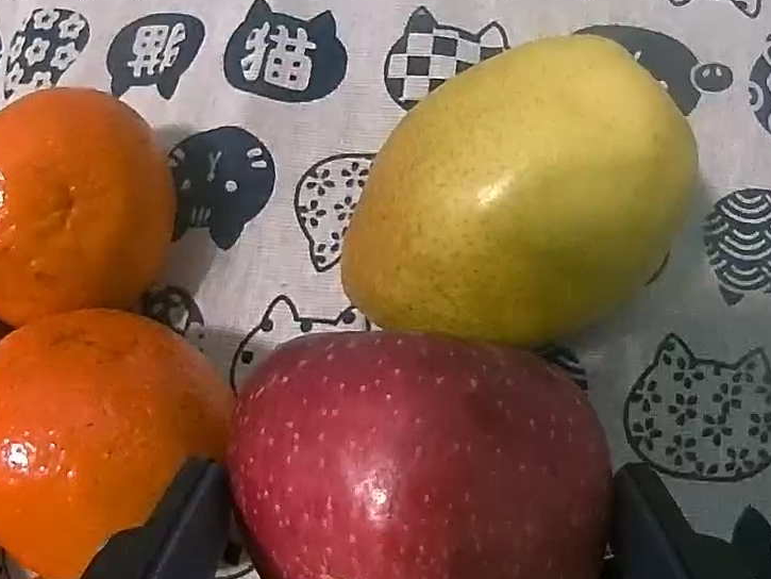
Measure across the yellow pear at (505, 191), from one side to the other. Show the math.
Physical size ≈ 5.5 cm
Edge pixels: (437, 88), (592, 320)
Size in the image = √((592 − 437)² + (320 − 88)²) = 279 px
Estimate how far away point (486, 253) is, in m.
0.116
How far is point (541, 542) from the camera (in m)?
0.093
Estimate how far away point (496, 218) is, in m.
0.114
